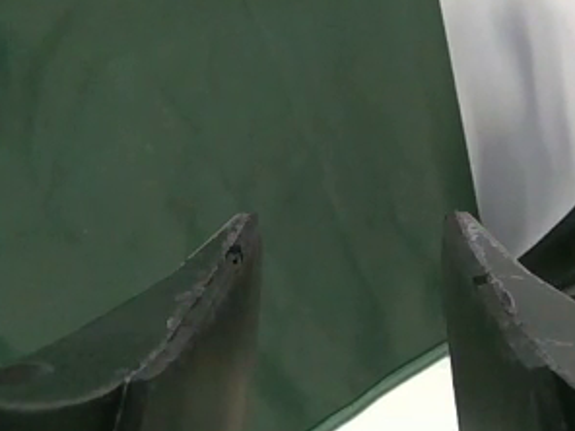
Question: Find the real distance, not the image one, between pixel (249, 84) and the napkin at (138, 98). Measure in metres. Format: JSON
Answer: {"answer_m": 0.047}

Question: Compute the depth of pixel (212, 288) in camera coordinates. Measure in metres. Format: JSON
Answer: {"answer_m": 0.107}

Question: What distance separates the napkin at (138, 98) from the camera, in metres? Format: JSON
Answer: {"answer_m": 0.285}

Question: what is distance of pixel (329, 22) to the camera
Measure in metres. Format: JSON
Answer: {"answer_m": 0.324}

